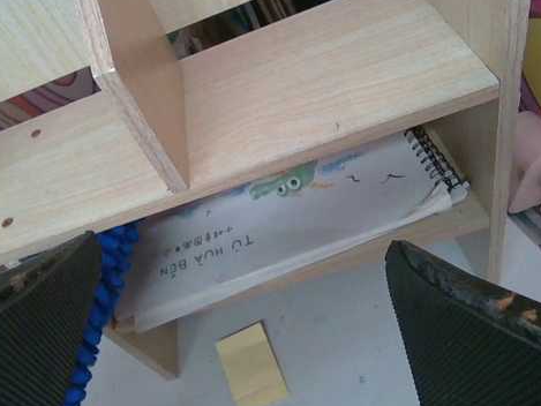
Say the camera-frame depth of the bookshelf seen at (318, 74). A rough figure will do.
about 30 centimetres
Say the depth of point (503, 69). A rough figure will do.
about 24 centimetres
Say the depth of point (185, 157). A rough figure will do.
about 28 centimetres
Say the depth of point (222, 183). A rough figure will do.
about 27 centimetres
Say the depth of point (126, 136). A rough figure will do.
about 32 centimetres
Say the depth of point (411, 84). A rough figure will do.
about 26 centimetres
